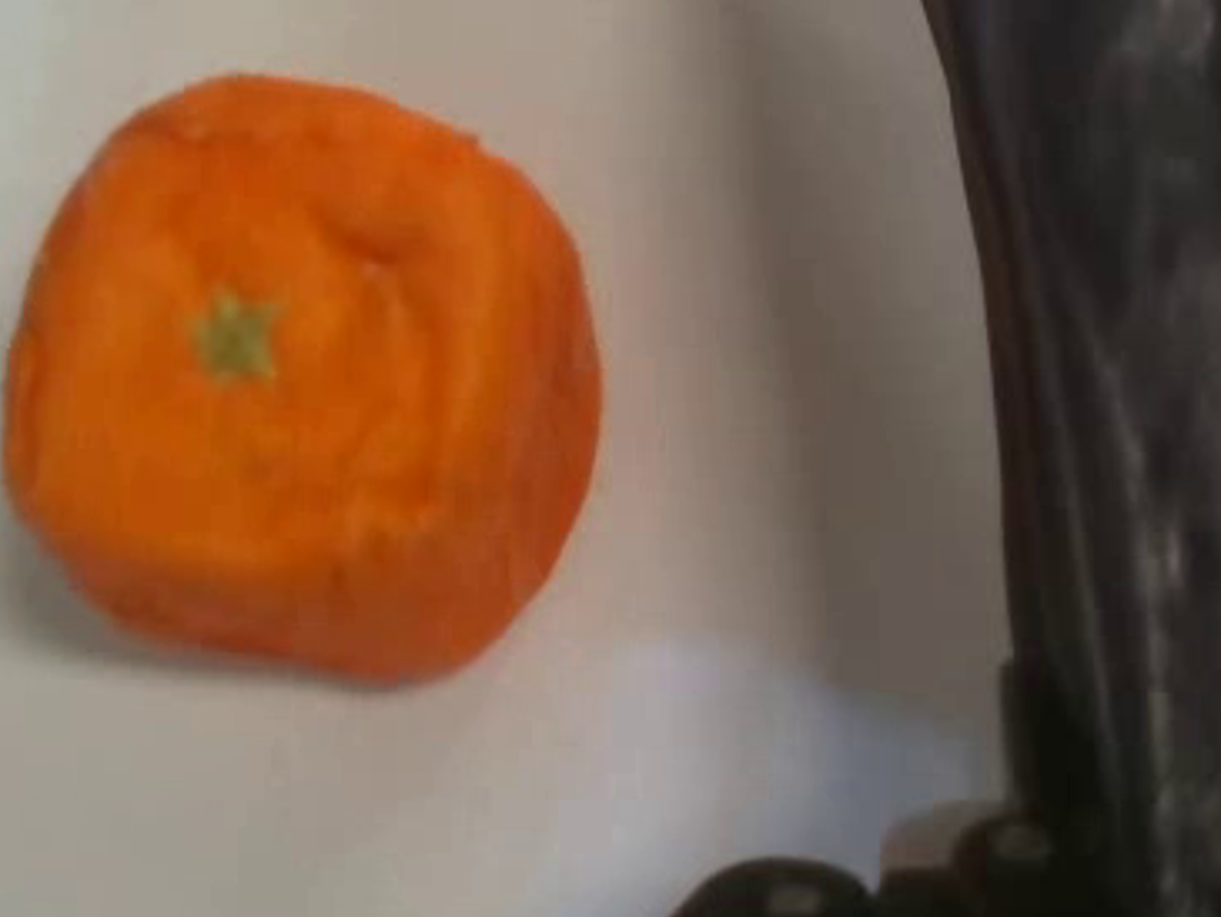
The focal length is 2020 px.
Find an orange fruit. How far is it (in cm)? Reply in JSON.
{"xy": [299, 423], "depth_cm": 19.4}
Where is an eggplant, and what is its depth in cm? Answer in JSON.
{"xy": [1182, 463], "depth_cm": 16.9}
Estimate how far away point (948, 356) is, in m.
0.250
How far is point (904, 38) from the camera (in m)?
0.258
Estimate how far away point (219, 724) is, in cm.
23.4
